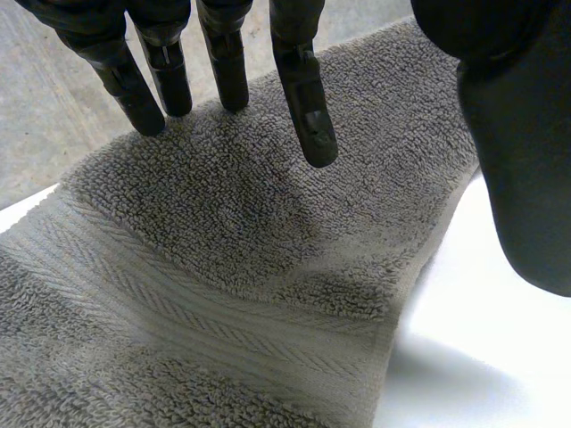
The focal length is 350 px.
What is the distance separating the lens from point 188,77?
0.703m

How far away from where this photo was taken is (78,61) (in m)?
0.575

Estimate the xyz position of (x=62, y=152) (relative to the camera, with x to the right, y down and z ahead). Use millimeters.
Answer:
(-378, -108, 585)

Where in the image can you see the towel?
(223, 250)

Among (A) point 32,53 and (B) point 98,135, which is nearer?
(A) point 32,53

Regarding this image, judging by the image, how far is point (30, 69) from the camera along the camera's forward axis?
53.6cm

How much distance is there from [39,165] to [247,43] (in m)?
0.486

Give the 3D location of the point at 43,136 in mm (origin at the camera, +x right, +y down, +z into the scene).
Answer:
(-395, -130, 563)

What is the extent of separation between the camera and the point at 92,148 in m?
0.614

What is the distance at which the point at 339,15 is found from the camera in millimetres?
940

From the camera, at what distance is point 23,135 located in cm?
54.6

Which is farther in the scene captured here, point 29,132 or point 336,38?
point 336,38

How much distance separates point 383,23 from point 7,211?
1.075m

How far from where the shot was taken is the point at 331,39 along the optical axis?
93.9cm

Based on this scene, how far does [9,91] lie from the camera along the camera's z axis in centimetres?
52.5

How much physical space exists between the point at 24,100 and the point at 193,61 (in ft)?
0.997
